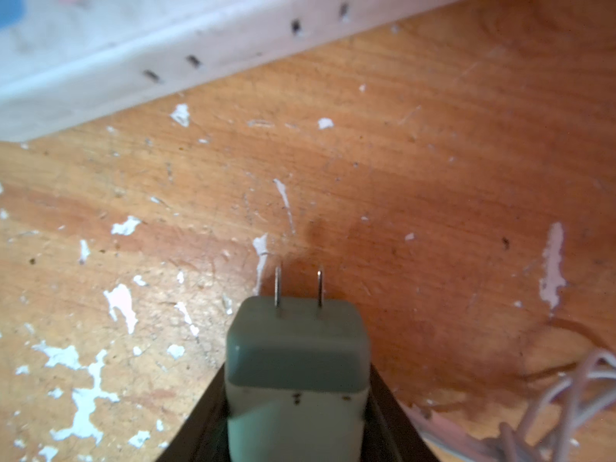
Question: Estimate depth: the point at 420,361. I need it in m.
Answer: approximately 0.102 metres

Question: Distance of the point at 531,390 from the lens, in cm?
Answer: approximately 10.3 centimetres

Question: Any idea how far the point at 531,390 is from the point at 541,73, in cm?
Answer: approximately 10.5 centimetres

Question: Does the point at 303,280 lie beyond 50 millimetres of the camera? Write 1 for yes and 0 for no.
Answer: 1

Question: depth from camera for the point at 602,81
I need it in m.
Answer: approximately 0.084 metres

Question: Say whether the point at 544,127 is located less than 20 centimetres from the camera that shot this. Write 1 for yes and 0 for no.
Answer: 1

